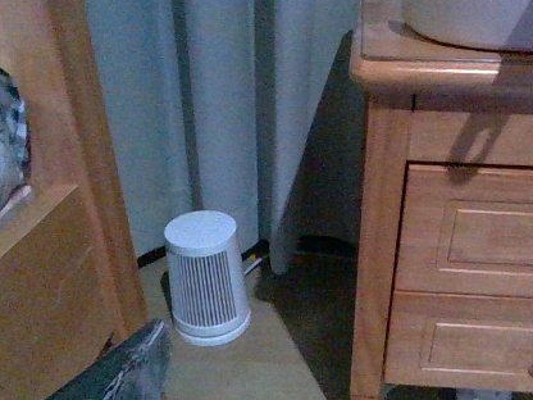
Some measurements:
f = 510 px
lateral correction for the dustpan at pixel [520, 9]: Right 5.4 inches.
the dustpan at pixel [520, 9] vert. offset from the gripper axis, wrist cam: Up 0.9 inches.
